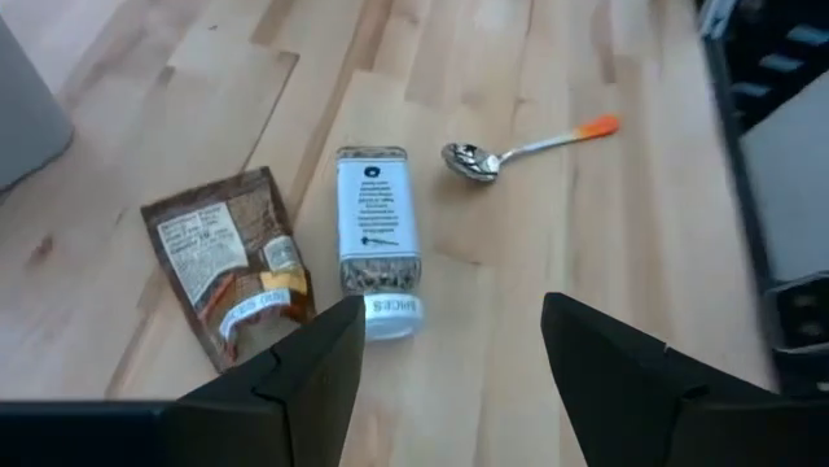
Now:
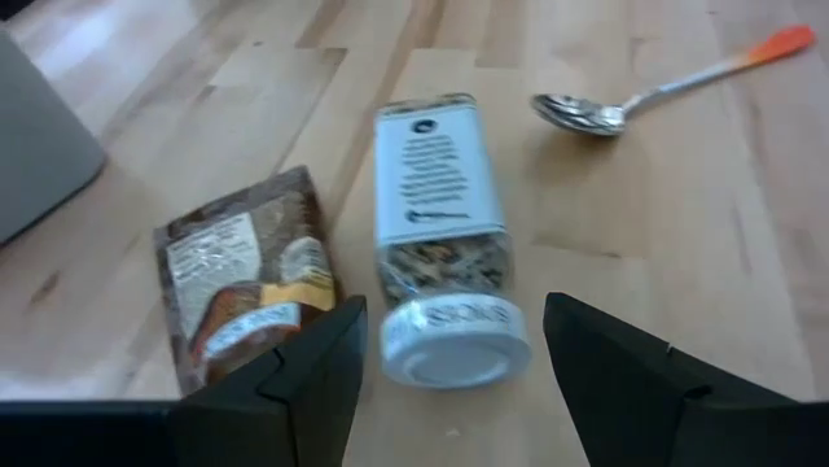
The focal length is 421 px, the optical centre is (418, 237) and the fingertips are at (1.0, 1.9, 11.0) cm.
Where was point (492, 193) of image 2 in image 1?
[414, 229]
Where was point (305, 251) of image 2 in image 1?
[283, 248]
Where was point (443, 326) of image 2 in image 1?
[381, 311]
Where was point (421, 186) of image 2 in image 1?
[370, 219]
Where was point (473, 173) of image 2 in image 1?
[403, 213]
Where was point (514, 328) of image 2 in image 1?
[417, 313]
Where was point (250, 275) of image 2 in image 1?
[240, 260]
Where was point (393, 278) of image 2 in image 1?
[350, 278]
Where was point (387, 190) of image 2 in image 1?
[347, 219]
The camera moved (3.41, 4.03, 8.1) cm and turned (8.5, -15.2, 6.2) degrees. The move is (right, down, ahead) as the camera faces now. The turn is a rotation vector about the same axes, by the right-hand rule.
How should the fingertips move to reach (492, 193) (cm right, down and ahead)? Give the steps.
In image 1: (414, 229)
Lens distortion: small
Corrected for the turn = (414, 229) rotated by (-8.5, 15.2, -6.2) degrees = (531, 287)
Disparity in y = 287 - 193 = 94 px
Pixels from centre = 287 - 237 = 50 px
Depth = (focal length * move down - pixels from centre * move ahead) / disparity = (421 * 4.03 - 50 * 8.1) / 94 = (1696.63 - 405) / 94 = 1291.63 / 94 = 13.7 cm
Right of the camera = (x - centre x) * depth / focal length = (492 - 418) * 13.7 / 421 = 2.4 cm
Down from the camera = (y - centre y) * depth / focal length = (193 - 237) * 13.7 / 421 = -1.4 cm
From the fingertips = (right, down, depth) - fingertips = (2.4, -1.4, 13.7) - (1.0, 1.9, 11.0) = (1.4, -3.3, 2.7) cm
Would the fingertips close on that exact spot? no
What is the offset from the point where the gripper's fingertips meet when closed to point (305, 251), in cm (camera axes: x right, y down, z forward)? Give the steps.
In image 1: (283, 248)
Lens distortion: small
Corrected for the turn = (283, 248) rotated by (-8.5, 15.2, -6.2) degrees = (403, 318)
Disparity in x = 403 - 305 = 98 px
Pixels from centre = 403 - 418 = -15 px
Depth = (focal length * move right - pixels from centre * move ahead) / disparity = (421 * 3.41 - (-15) * 8.1) / 98 = (1435.61 - (-121.5)) / 98 = 1557.11 / 98 = 15.9 cm
Right of the camera = (x - centre x) * depth / focal length = (305 - 418) * 15.9 / 421 = -4.3 cm
Down from the camera = (y - centre y) * depth / focal length = (251 - 237) * 15.9 / 421 = 0.5 cm
From the fingertips = (right, down, depth) - fingertips = (-4.3, 0.5, 15.9) - (1.0, 1.9, 11.0) = (-5.3, -1.4, 4.9) cm
Would the fingertips close on that exact spot? no
